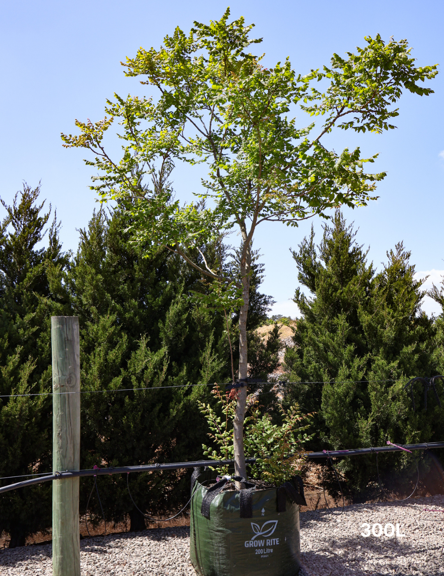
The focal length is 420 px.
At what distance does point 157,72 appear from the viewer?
366 centimetres

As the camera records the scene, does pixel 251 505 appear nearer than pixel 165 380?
Yes

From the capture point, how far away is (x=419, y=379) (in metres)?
5.12

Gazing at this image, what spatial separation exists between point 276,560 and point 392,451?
2.96m

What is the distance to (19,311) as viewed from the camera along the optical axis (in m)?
5.42

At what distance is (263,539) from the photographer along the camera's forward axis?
10.2 ft

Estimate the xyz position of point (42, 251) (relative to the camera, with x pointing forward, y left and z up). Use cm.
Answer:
(592, 250, 51)

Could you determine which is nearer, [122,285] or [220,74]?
[220,74]

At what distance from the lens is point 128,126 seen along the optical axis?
3.78m

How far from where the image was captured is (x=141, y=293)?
19.0 ft

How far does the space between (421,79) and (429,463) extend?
4.91 m

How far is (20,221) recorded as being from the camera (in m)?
5.90

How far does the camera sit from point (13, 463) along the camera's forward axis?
4.45 metres

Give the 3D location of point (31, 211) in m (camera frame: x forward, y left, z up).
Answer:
(5.99, 2.68, 1.08)

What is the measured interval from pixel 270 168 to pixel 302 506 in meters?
4.69

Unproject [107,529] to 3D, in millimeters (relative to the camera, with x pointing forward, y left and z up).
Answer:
(5160, 1392, -2936)

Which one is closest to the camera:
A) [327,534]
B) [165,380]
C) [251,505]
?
[251,505]

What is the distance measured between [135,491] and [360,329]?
3888 mm

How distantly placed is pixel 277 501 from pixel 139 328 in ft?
9.75

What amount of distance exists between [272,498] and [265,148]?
8.59ft

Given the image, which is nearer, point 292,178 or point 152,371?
point 292,178

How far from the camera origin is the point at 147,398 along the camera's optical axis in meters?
4.79

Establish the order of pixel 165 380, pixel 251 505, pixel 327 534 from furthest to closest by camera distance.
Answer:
pixel 165 380, pixel 327 534, pixel 251 505
